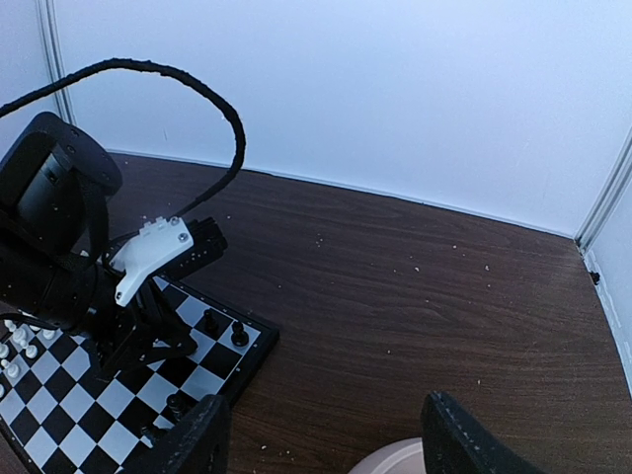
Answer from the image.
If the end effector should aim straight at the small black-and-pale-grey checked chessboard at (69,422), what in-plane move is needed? Move the gripper 239 millimeters to the left and 163 millimeters down.
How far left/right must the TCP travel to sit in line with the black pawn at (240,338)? It's 81 millimeters to the left.
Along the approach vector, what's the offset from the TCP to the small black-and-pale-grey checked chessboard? 66 millimeters or so.
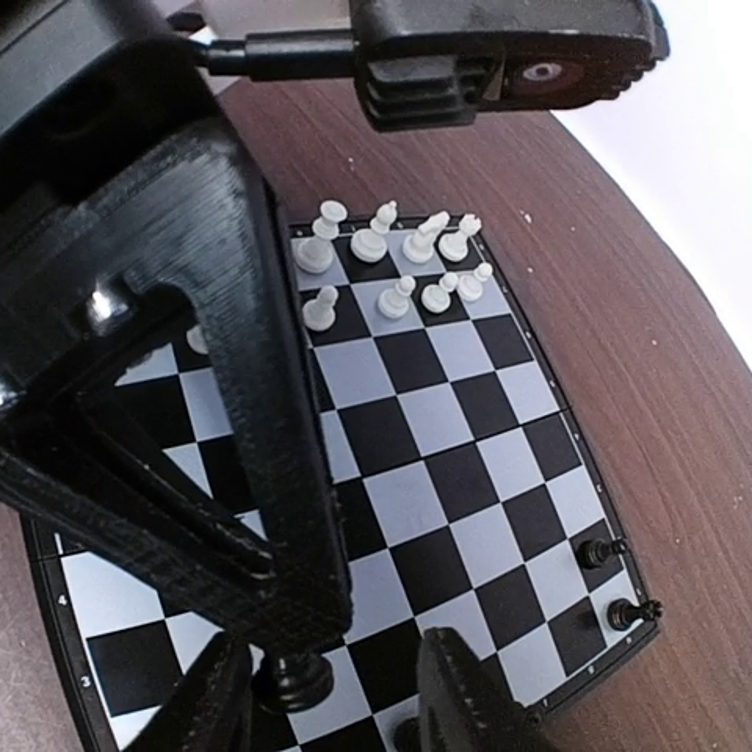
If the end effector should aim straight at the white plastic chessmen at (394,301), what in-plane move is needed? Move the gripper 31 millimeters to the right and 14 millimeters up.
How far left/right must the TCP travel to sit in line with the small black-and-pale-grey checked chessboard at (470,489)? It's 64 millimeters to the right.
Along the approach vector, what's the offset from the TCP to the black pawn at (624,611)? 92 millimeters or so.
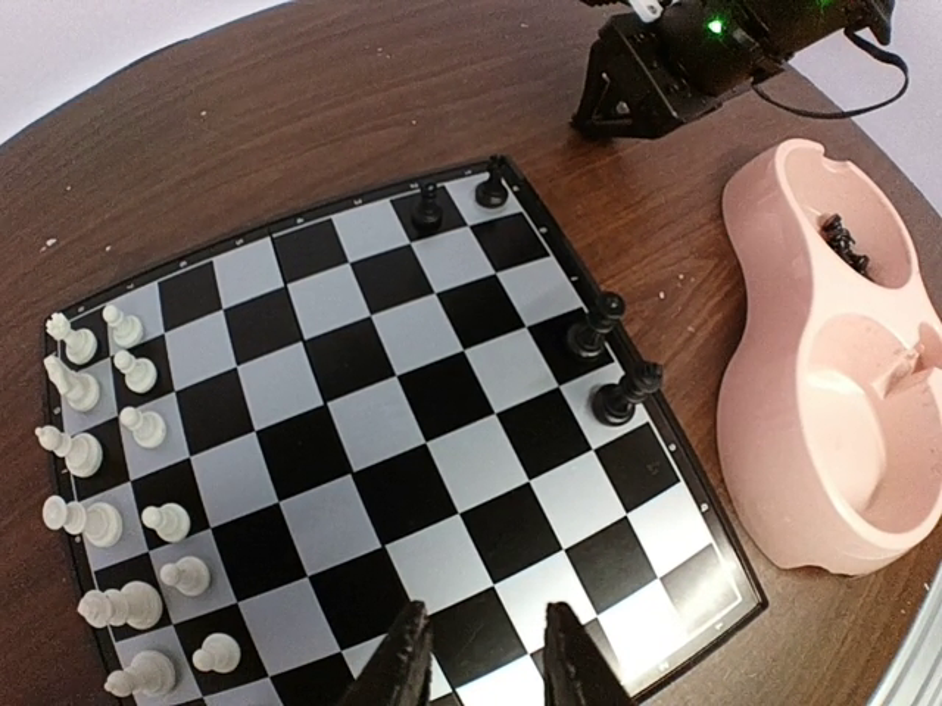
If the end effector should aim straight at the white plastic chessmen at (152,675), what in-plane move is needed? Move the gripper 127 millimeters to the left and 75 millimeters down.
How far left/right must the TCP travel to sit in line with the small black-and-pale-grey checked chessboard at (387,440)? It's 41 millimeters to the left.
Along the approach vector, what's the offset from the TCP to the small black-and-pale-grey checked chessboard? 104 millimeters or so.
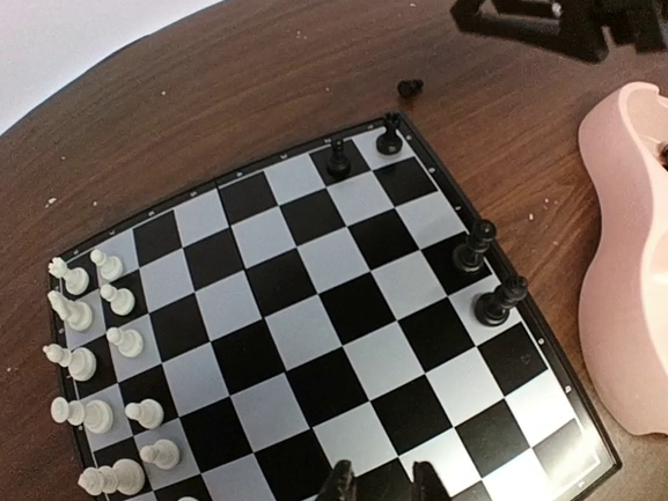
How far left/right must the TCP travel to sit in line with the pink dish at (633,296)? It's 140 millimeters to the right.
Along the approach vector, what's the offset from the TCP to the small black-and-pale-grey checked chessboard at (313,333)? 107 millimeters or so.
